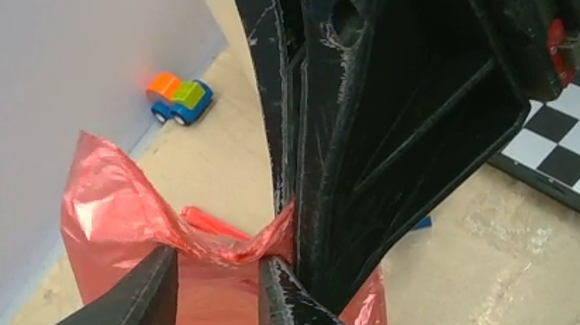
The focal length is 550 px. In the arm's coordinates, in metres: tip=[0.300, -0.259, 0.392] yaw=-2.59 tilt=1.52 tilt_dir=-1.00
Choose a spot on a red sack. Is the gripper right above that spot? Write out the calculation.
Red sack: pixel (117, 217)
Spot straight below the gripper: (219, 267)
Gap right in the image ~ -0.027 m
Gap up in the image ~ 0.015 m
Image right, in the arm's axes = (cos(yaw), sin(yaw)) = (cos(-2.59), sin(-2.59)) = (-0.852, -0.524)
Image up, in the arm's axes = (-sin(yaw), cos(yaw)) = (0.524, -0.852)
Move = gap right * image right + gap up * image up = -0.027 * (-0.852, -0.524) + 0.015 * (0.524, -0.852) = (0.031, 0.001) m
New position = tip + move = (0.300, -0.259) + (0.031, 0.001) = (0.331, -0.258) m
Distance to move = sqrt(0.031**2 + 0.001**2) = 0.031 m
Lined up (within 0.02 m)? 0.031 >= 0.02, so no
